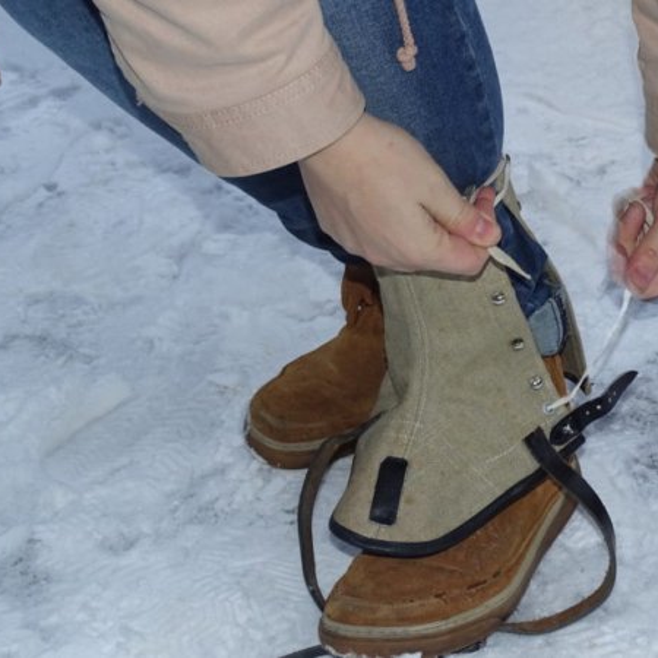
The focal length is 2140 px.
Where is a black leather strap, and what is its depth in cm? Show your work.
Pixel: (579, 494)
Opposite edges: (562, 626), (588, 401)
Apparent size = √((588 − 562)² + (626 − 401)²) = 226 px
Physical size ≈ 15.3 cm
Depth = focal length × physical size / apparent size = 2140 × 15.3 / 226 = 144.9 cm
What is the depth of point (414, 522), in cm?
142.4
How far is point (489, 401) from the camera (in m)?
1.446
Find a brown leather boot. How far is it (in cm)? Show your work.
Pixel: (323, 383)
Opposite edges: (269, 462), (377, 284)
Apparent size = √((377 − 269)² + (462 − 284)²) = 208 px
Physical size ≈ 15.3 cm
Depth = focal length × physical size / apparent size = 2140 × 15.3 / 208 = 157.4 cm
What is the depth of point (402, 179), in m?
1.243
